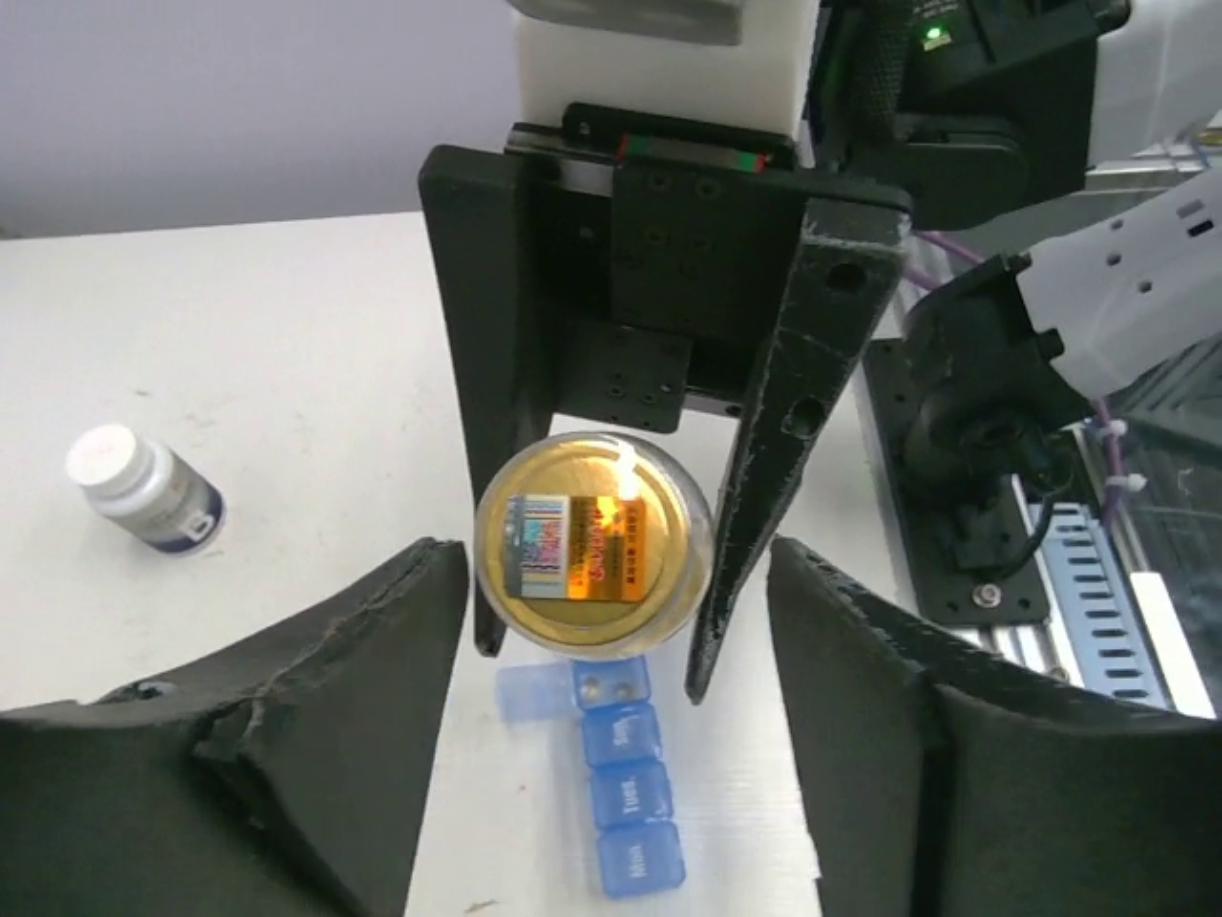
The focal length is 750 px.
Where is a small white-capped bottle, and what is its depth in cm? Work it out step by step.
Pixel: (128, 476)
Endpoints: (78, 438), (211, 538)
Size in pixels = sqrt((211 - 78)^2 + (538 - 438)^2) = 166 px
True size: about 9.3 cm
Distance from the camera = focal length * true size / size in pixels = 750 * 9.3 / 166 = 42.0 cm
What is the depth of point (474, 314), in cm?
16.9
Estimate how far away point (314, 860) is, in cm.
7.9
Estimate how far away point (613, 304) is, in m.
0.188
